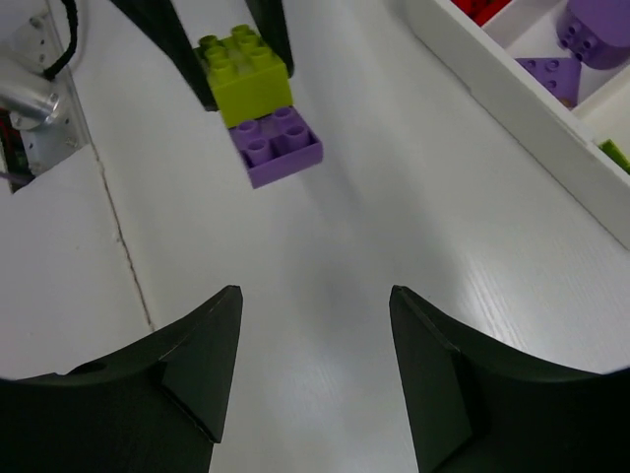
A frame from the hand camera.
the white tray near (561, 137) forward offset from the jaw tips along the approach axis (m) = 0.127
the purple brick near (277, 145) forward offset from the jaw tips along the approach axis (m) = 0.054
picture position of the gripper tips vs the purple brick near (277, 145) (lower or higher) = lower
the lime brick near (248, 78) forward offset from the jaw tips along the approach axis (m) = 0.073
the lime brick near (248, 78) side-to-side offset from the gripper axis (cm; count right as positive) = -2.7
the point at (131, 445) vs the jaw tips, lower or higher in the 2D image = lower
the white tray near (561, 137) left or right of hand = right
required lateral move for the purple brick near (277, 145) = left
